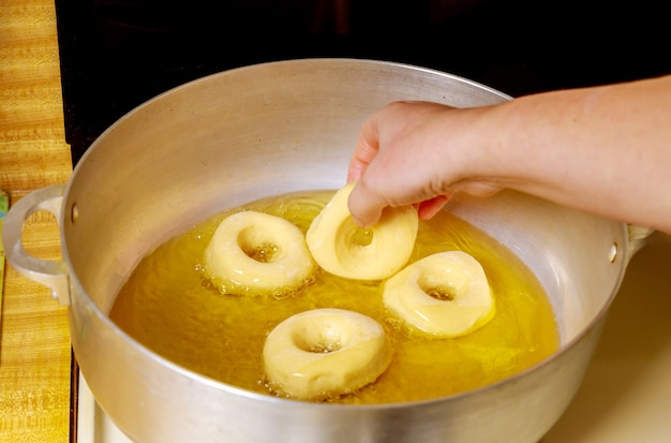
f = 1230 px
Question: What is the distance between the camera and the raw donut at <325, 354>?
[a] 1.178 m
[b] 0.554 m
[c] 0.808 m
Answer: c

Question: What is the distance between the camera and the spot at pixel <503, 358>?
[a] 3.209 m
[b] 0.860 m
[c] 1.661 m
[d] 0.445 m
Answer: b

Question: What is the distance between the camera and the spot at pixel <566, 252>?
[a] 0.927 m
[b] 1.402 m
[c] 0.613 m
[d] 0.406 m
Answer: a

Question: What is the distance between the camera and the spot at pixel <519, 216>?
[a] 0.966 m
[b] 2.685 m
[c] 1.610 m
[d] 0.579 m
Answer: a

Question: What is the distance between the camera and the spot at pixel <495, 162>?
[a] 0.738 m
[b] 0.336 m
Answer: a

Question: How far off is the raw donut at <325, 354> from the spot at pixel <495, 162>?
[a] 0.175 m
[b] 0.344 m
Answer: a

